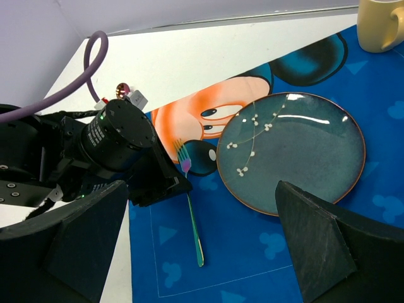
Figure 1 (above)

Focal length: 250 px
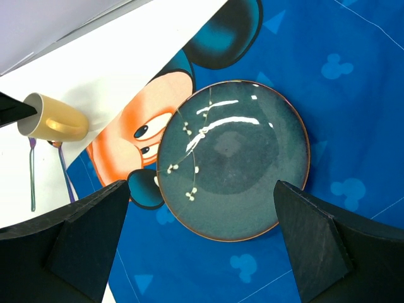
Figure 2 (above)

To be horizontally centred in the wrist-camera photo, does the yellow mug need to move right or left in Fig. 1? Left.
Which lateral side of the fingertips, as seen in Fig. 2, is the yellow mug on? Left.
